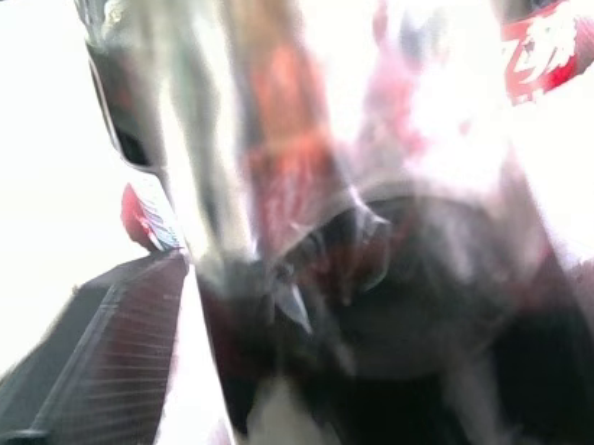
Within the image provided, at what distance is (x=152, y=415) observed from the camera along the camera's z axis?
0.079 m

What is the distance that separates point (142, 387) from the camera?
0.077 metres

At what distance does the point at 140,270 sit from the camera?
83 mm

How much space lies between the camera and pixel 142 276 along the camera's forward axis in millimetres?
81

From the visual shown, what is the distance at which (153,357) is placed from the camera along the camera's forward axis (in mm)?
80

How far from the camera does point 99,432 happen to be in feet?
0.218
